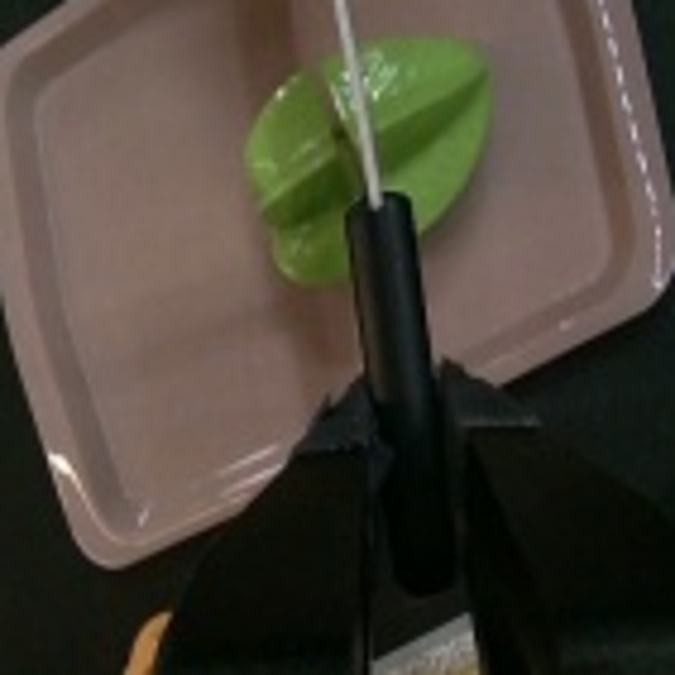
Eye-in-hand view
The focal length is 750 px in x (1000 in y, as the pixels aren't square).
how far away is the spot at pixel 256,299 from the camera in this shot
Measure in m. That's 0.261m.
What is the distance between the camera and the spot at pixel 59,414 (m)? 0.270m from the camera.
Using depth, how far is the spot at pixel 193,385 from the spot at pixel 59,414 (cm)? About 4.9cm, straight-line.
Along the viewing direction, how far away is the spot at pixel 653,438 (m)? The camera is 0.226m from the spot at pixel 653,438.
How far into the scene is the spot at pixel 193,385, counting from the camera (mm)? Maybe 265mm.
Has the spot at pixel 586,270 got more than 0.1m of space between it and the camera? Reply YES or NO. YES
